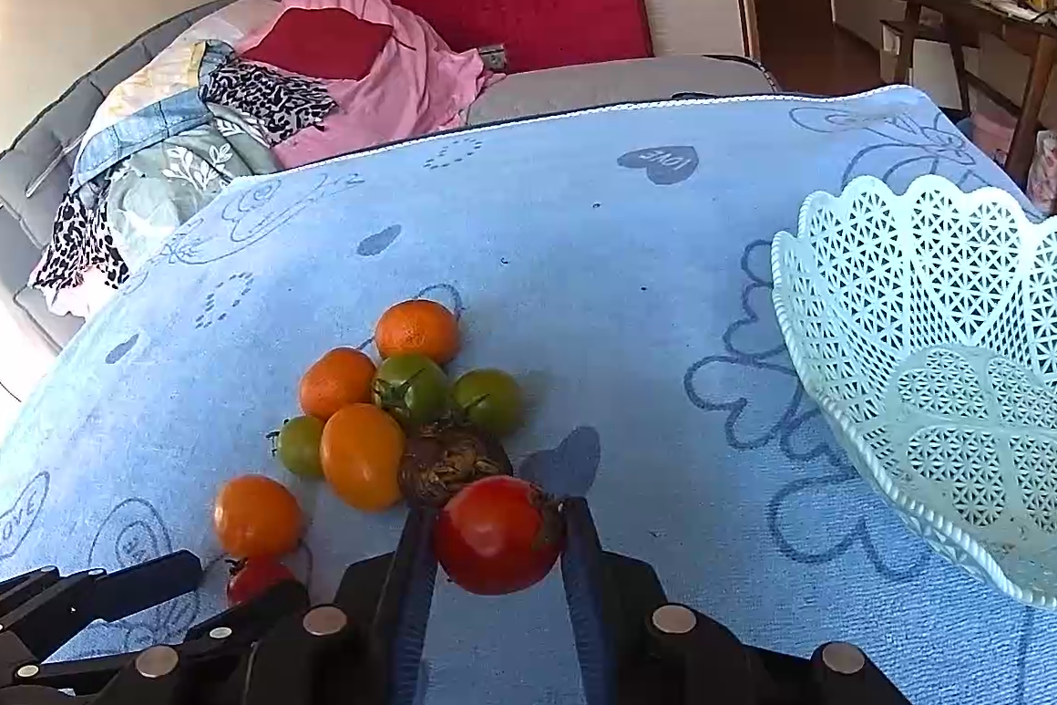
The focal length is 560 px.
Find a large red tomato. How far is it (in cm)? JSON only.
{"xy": [498, 533], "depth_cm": 11.0}
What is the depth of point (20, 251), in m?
1.256
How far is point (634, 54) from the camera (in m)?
2.598
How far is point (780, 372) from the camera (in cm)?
21.7
